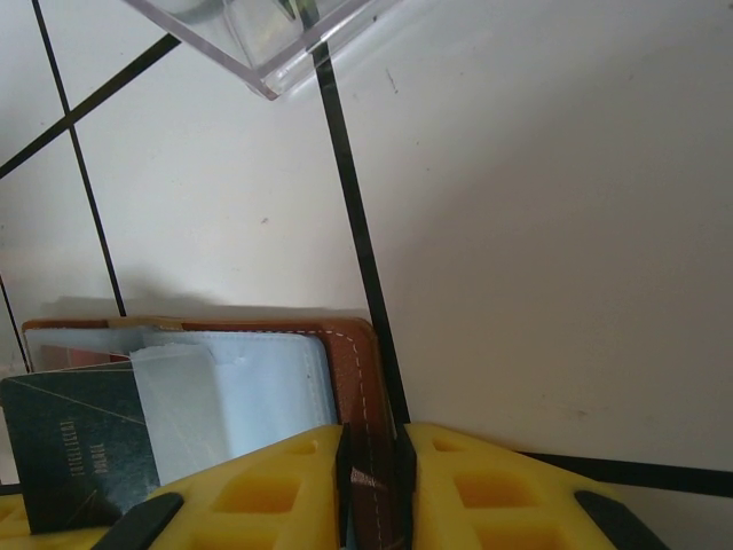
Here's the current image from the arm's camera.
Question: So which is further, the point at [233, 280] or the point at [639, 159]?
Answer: Of the point at [233, 280] and the point at [639, 159], the more remote from the camera is the point at [233, 280].

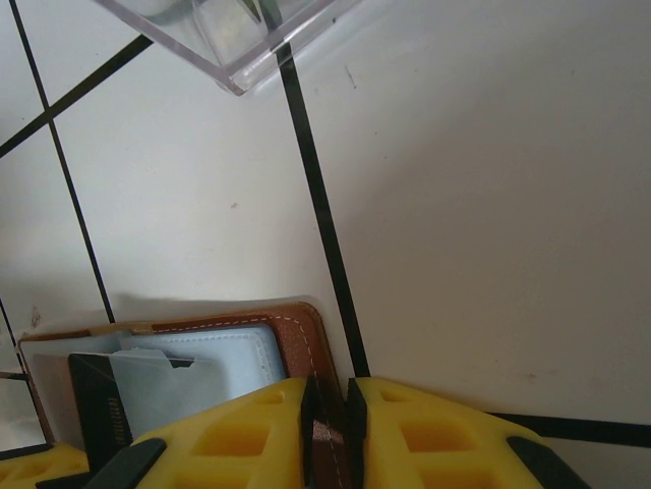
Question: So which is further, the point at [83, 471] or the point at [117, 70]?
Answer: Of the point at [83, 471] and the point at [117, 70], the more remote from the camera is the point at [83, 471].

